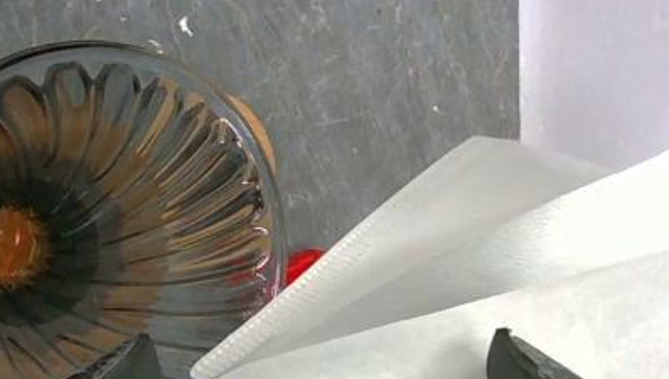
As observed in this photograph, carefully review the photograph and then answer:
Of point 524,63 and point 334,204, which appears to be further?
point 524,63

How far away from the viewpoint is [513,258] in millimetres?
126

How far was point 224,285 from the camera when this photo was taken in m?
0.217

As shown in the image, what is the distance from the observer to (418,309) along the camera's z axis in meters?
0.129

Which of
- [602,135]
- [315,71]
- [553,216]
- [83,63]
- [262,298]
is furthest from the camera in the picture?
[602,135]

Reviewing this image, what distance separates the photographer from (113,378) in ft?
0.384

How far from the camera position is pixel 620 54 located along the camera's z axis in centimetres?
63.1

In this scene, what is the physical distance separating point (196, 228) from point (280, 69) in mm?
265

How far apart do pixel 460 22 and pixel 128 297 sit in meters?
0.442

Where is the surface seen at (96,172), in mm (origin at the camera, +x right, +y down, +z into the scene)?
(-70, -5, 217)

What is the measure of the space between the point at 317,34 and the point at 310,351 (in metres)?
0.384

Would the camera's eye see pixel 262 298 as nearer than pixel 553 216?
No

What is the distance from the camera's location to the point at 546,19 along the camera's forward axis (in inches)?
26.47

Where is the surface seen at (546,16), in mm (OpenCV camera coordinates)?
(190, -153, 672)

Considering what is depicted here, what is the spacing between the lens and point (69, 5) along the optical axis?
14.65 inches

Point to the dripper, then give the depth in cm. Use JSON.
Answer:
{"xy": [66, 223], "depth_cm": 23.2}

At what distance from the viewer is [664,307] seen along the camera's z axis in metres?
0.133

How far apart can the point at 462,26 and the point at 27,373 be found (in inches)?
18.82
